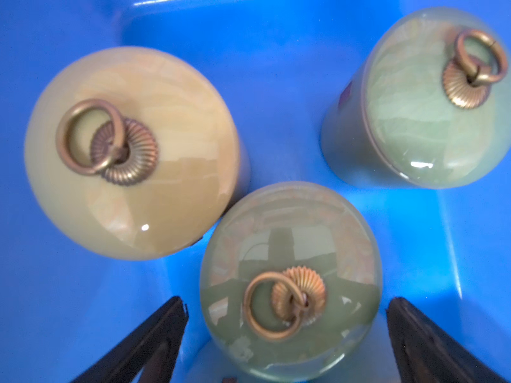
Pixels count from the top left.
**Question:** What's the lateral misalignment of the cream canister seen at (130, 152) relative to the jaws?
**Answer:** 5.5 centimetres left

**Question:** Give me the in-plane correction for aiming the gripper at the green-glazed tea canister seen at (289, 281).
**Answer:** 0.1 centimetres right / 2.2 centimetres up

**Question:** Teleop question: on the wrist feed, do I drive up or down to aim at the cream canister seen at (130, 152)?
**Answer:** up

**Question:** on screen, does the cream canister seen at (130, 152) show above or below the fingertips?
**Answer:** above

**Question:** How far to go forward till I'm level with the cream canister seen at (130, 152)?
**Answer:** around 1.0 centimetres

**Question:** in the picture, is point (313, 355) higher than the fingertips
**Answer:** no

